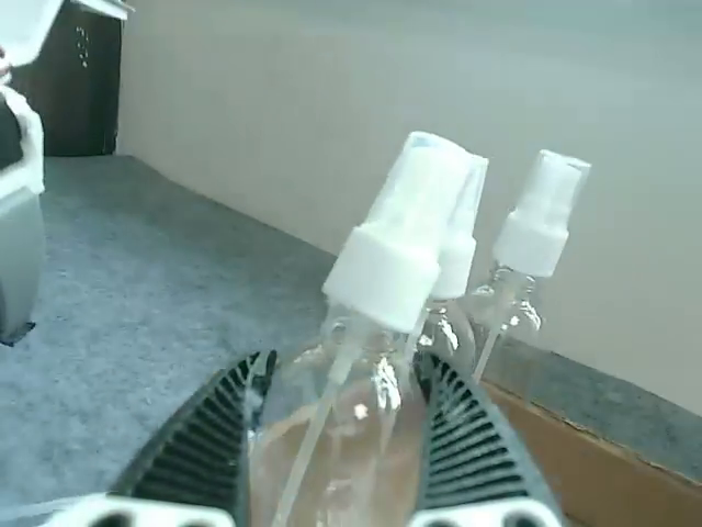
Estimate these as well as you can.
Compared with 0.04 m, is the spray top fitted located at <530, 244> narrower? Return a boolean.
Answer:
true
For the bottle located at <506, 318> to reach the location of the spray top fitted located at <530, 244>, what distances along the camera's left/right, up/down and forward/back are needed? A rough figure will do.
Answer:
right: 0.01 m, up: 0.03 m and back: 0.01 m
